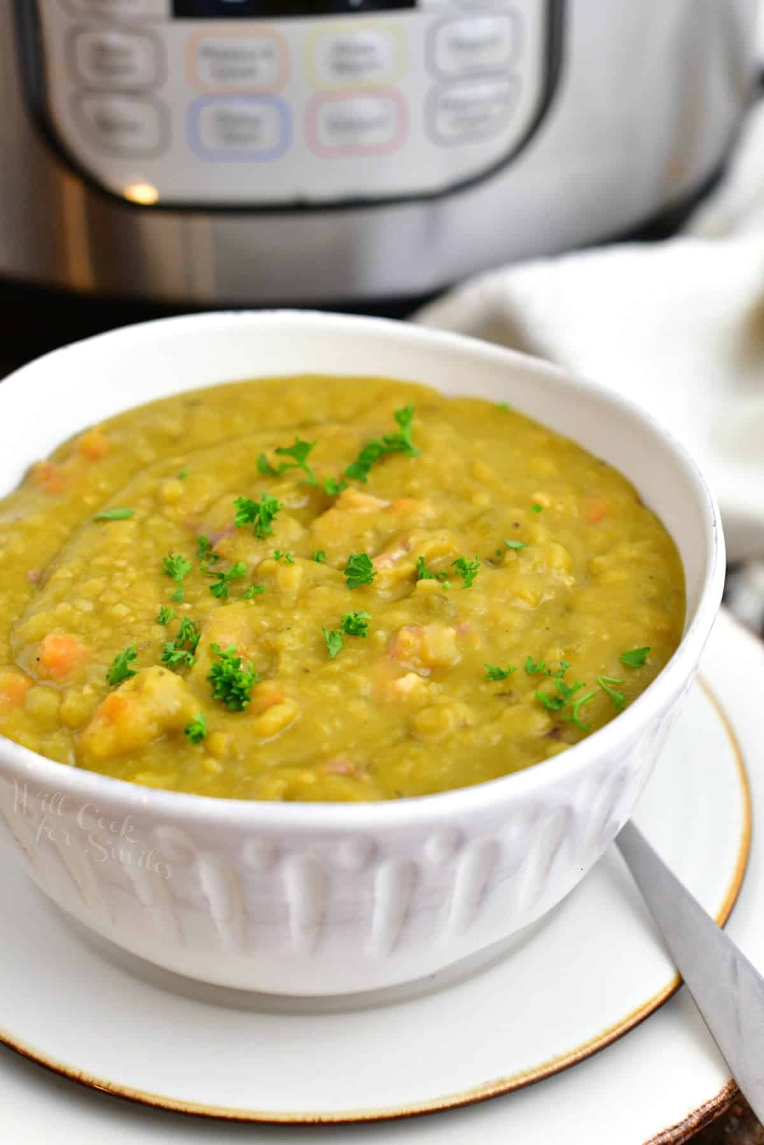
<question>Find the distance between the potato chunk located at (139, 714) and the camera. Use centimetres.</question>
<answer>The camera is separated from the potato chunk located at (139, 714) by 34.3 cm.</answer>
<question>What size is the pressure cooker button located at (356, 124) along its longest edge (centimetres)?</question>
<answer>The longest measurement of the pressure cooker button located at (356, 124) is around 2.5 cm.</answer>
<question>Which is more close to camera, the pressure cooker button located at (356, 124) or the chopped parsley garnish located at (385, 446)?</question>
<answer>The nearer to the camera, of the pressure cooker button located at (356, 124) and the chopped parsley garnish located at (385, 446), is the chopped parsley garnish.</answer>
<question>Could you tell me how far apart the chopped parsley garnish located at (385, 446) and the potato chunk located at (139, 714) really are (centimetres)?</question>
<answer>The segment joining the chopped parsley garnish located at (385, 446) and the potato chunk located at (139, 714) has a length of 10.0 cm.</answer>
